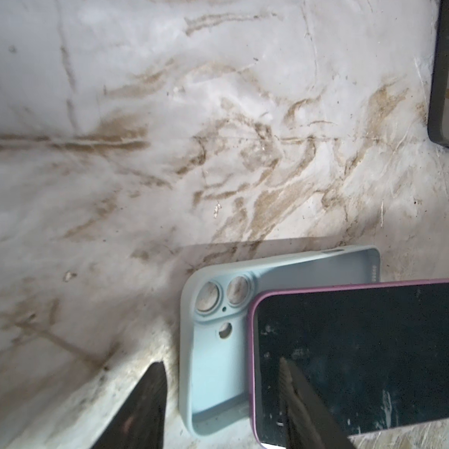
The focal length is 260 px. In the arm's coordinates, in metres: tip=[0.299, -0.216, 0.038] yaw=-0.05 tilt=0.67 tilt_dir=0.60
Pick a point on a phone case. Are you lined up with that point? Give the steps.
Phone case: pixel (213, 355)
Spot straight below the gripper: (190, 347)
Error right in the picture ≈ 0.013 m
Error up in the picture ≈ -0.008 m
Picture right, in the arm's axes = (cos(yaw), sin(yaw)) = (cos(-0.05), sin(-0.05)) = (0.999, -0.050)
Picture up, in the arm's axes = (-sin(yaw), cos(yaw)) = (0.050, 0.999)
Move = error right × picture right + error up × picture up = 0.013 × (0.999, -0.050) + (-0.008) × (0.050, 0.999) = (0.013, -0.009) m
Goal = tip + move = (0.299, -0.216) + (0.013, -0.009) = (0.312, -0.225) m
Distance to move = √(0.013² + (-0.009)²) = 0.016 m
Lined up (within 0.02 m)? 0.016 < 0.02, so yes
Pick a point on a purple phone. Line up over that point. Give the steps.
Purple phone: pixel (384, 346)
Spot straight below the gripper: (190, 347)
Error right in the picture ≈ 0.098 m
Error up in the picture ≈ -0.011 m
Picture right, in the arm's axes = (cos(yaw), sin(yaw)) = (cos(-0.05), sin(-0.05)) = (0.999, -0.050)
Picture up, in the arm's axes = (-sin(yaw), cos(yaw)) = (0.050, 0.999)
Move = error right × picture right + error up × picture up = 0.098 × (0.999, -0.050) + (-0.011) × (0.050, 0.999) = (0.097, -0.016) m
Goal = tip + move = (0.299, -0.216) + (0.097, -0.016) = (0.396, -0.232) m
Distance to move = √(0.097² + (-0.016)²) = 0.098 m
Already lined up (within 0.02 m)? 0.098 ≥ 0.02, so no
